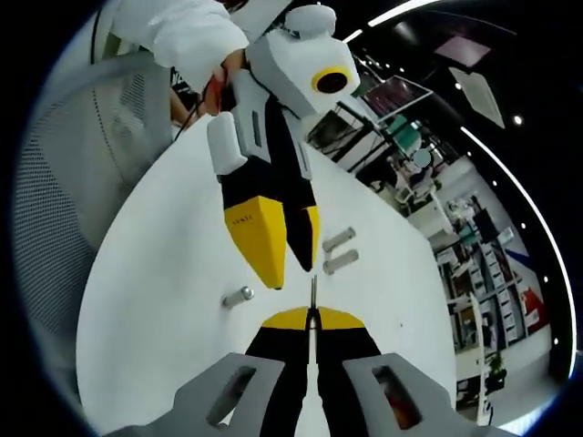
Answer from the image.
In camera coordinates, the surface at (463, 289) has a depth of 11.2 feet.
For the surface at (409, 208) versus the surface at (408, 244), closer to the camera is the surface at (408, 244).
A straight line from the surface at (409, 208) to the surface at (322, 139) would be 7.6 feet long.
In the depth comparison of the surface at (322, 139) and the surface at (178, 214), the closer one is the surface at (178, 214).
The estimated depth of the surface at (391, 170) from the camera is 7.4 feet.
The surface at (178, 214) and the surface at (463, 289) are 18.1 feet apart.
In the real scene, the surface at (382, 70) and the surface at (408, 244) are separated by 16.8 feet, point to point.
